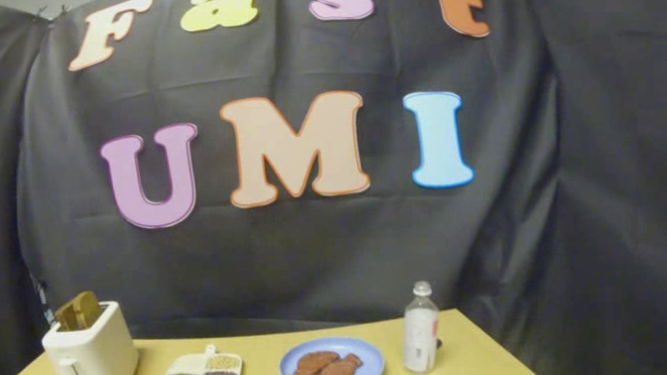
> Which one is farther, camera-wise: pixel (556, 339) or the blue plate at (373, 357)? Reply in plain English.
The more distant is pixel (556, 339).
> What's farther from the viewpoint: the white bottle at (419, 329) or pixel (56, 279)? Reply in plain English.
Pixel (56, 279) is the farther one.
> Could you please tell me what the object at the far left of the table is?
It is a white toaster with slices of bread in it.
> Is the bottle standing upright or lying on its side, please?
Standing upright.
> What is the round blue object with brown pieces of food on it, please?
It is a plate.
> I'd like the distance from the camera to the white toaster at (92, 357). Reply in plain English.
15.4 inches or so.
